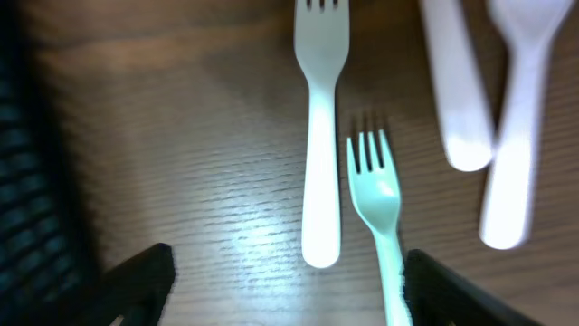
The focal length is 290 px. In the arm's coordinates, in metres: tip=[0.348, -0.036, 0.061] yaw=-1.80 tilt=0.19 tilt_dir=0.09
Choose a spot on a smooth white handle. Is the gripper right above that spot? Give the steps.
Smooth white handle: pixel (320, 218)
Where the gripper would land: (295, 191)
Offset right in the picture ≈ 0.015 m
Offset up in the picture ≈ -0.015 m
Picture right, in the arm's axes = (cos(yaw), sin(yaw)) = (cos(-1.80), sin(-1.80)) = (-0.227, -0.974)
Picture up, in the arm's axes = (-sin(yaw), cos(yaw)) = (0.974, -0.227)
Move = offset right · picture right + offset up · picture up = 0.015 · (-0.227, -0.974) + (-0.015) · (0.974, -0.227) = (-0.018, -0.011) m
Goal = tip + move = (0.348, -0.036) + (-0.018, -0.011) = (0.330, -0.047) m
Distance to move = √((-0.018)² + (-0.011)²) = 0.021 m
Lined up (within 0.02 m)? 0.021 ≥ 0.02, so no
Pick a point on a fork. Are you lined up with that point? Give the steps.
Fork: pixel (322, 16)
Where the gripper would land: (295, 191)
Offset right in the picture ≈ 0.013 m
Offset up in the picture ≈ 0.090 m
Picture right, in the arm's axes = (cos(yaw), sin(yaw)) = (cos(-1.80), sin(-1.80)) = (-0.227, -0.974)
Picture up, in the arm's axes = (-sin(yaw), cos(yaw)) = (0.974, -0.227)
Move = offset right · picture right + offset up · picture up = 0.013 · (-0.227, -0.974) + 0.090 · (0.974, -0.227) = (0.085, -0.033) m
Goal = tip + move = (0.348, -0.036) + (0.085, -0.033) = (0.433, -0.069) m
Distance to move = √(0.085² + (-0.033)²) = 0.091 m
Lined up (within 0.02 m)? 0.091 ≥ 0.02, so no
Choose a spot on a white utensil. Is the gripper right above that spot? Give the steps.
White utensil: pixel (465, 120)
Where the gripper would land: (295, 191)
Offset right in the picture ≈ 0.085 m
Offset up in the picture ≈ 0.041 m
Picture right, in the arm's axes = (cos(yaw), sin(yaw)) = (cos(-1.80), sin(-1.80)) = (-0.227, -0.974)
Picture up, in the arm's axes = (-sin(yaw), cos(yaw)) = (0.974, -0.227)
Move = offset right · picture right + offset up · picture up = 0.085 · (-0.227, -0.974) + 0.041 · (0.974, -0.227) = (0.021, -0.092) m
Goal = tip + move = (0.348, -0.036) + (0.021, -0.092) = (0.369, -0.128) m
Distance to move = √(0.021² + (-0.092)²) = 0.094 m
Lined up (within 0.02 m)? 0.094 ≥ 0.02, so no
